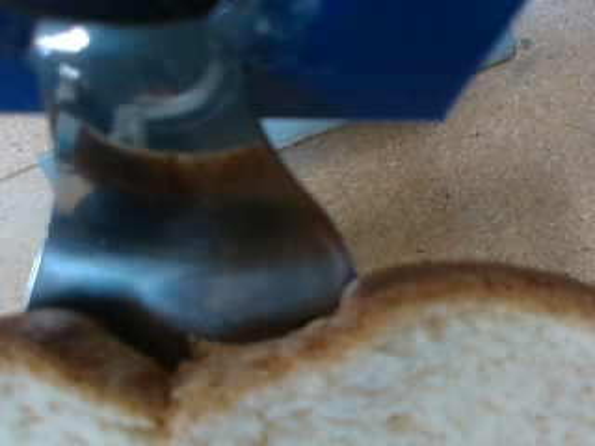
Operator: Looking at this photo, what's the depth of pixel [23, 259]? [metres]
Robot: That's 0.239 m.
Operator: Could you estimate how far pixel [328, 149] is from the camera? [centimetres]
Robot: Approximately 22.0 cm.
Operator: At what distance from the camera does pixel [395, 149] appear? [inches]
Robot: 8.6 in from the camera.
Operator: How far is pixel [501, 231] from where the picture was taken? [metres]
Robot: Its depth is about 0.221 m.
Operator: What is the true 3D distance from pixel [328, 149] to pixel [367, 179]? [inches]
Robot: Close to 0.8 in.
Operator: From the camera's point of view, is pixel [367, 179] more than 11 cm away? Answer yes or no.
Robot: yes
